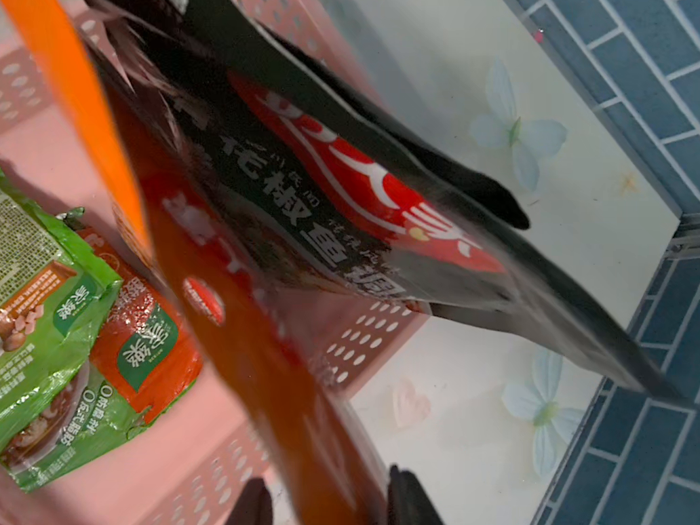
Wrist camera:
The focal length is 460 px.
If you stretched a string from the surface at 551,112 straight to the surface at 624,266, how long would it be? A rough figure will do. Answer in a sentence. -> Measured point to point, the surface at 551,112 and the surface at 624,266 are 17 centimetres apart.
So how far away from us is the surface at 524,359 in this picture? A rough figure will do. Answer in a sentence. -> The distance between the lens and the surface at 524,359 is 44 centimetres.
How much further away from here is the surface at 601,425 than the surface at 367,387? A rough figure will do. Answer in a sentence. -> The additional distance from the camera to the surface at 601,425, beyond the surface at 367,387, is 13 centimetres.
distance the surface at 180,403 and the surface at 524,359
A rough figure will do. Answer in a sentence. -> Going straight from the surface at 180,403 to the surface at 524,359 covers 30 centimetres.
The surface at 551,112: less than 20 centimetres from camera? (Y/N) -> N
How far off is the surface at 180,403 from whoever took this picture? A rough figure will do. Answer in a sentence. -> In camera coordinates, the surface at 180,403 has a depth of 31 centimetres.
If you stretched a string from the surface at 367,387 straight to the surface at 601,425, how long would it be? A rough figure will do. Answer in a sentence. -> The distance from the surface at 367,387 to the surface at 601,425 is 28 centimetres.
